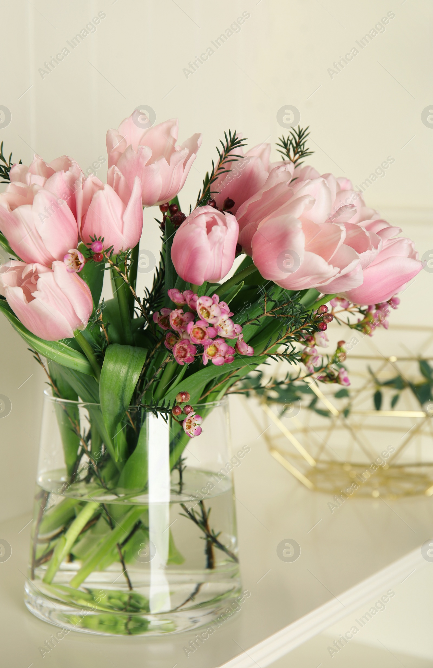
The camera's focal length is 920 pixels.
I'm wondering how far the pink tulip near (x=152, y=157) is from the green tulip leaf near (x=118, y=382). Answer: 16.7 cm
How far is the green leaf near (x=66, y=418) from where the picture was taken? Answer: 69.8 cm
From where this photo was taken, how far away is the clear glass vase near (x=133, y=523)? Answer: 67.3 cm
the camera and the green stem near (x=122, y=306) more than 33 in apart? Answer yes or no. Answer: no
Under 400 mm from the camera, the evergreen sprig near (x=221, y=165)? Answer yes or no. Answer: no
